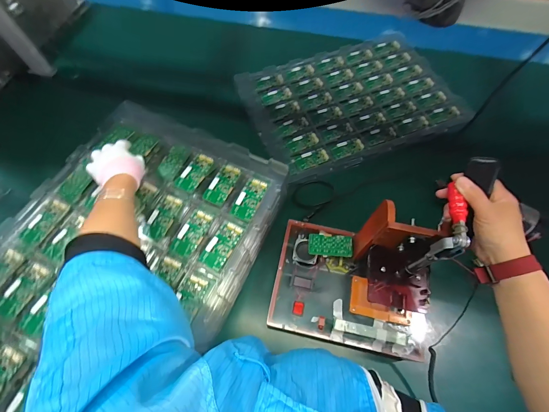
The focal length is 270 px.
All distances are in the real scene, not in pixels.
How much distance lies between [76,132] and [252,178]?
80.0cm

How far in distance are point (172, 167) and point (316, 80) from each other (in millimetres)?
575

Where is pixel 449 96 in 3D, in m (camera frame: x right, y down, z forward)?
(0.557, -0.349, 0.874)

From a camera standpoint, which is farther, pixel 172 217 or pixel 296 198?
pixel 296 198

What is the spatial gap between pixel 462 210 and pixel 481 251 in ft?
0.21

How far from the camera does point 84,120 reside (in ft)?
3.32

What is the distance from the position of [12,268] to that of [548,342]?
0.81 metres

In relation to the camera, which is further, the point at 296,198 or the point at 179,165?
the point at 296,198

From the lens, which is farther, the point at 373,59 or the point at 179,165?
the point at 373,59

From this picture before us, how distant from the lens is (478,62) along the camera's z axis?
32.68 inches

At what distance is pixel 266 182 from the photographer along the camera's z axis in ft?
1.99

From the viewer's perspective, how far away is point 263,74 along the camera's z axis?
919mm

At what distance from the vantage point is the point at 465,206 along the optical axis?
1.147ft

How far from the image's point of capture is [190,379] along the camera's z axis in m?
0.20

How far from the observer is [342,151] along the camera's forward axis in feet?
2.63

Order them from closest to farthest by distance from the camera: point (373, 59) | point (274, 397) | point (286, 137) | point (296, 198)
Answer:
point (274, 397) → point (296, 198) → point (286, 137) → point (373, 59)

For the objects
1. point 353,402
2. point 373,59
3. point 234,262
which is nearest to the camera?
point 353,402

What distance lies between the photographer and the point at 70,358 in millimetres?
210

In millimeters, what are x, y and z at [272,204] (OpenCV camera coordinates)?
(-5, -3, 590)

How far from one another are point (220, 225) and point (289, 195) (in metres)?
0.27

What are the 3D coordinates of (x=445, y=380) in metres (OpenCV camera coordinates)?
(0.401, 0.408, 0.641)

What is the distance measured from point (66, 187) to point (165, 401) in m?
0.57

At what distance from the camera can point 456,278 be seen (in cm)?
63.8
